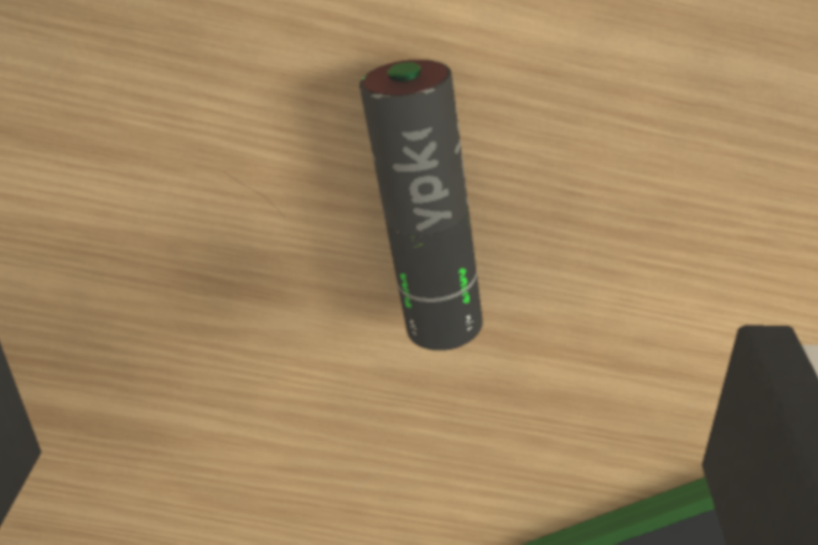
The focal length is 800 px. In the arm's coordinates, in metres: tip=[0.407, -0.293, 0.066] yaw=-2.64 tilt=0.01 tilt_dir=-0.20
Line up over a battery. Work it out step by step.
Battery: at (424, 199)
Going straight down, the gripper lands at: (393, 213)
Gap right in the picture: about 0.005 m
Gap up in the picture: about 0.004 m
Picture right, in the arm's axes = (cos(yaw), sin(yaw)) = (cos(-2.64), sin(-2.64)) = (-0.877, -0.481)
Picture up, in the arm's axes = (-sin(yaw), cos(yaw)) = (0.481, -0.877)
Move = gap right * picture right + gap up * picture up = 0.005 * (-0.877, -0.481) + 0.004 * (0.481, -0.877) = (-0.002, -0.006) m
Goal = tip + move = (0.407, -0.293) + (-0.002, -0.006) = (0.405, -0.299) m
Length of the move = sqrt((-0.002)^2 + (-0.006)^2) = 0.006 m
Lined up before the move (within 0.02 m)? 0.006 < 0.02, so yes
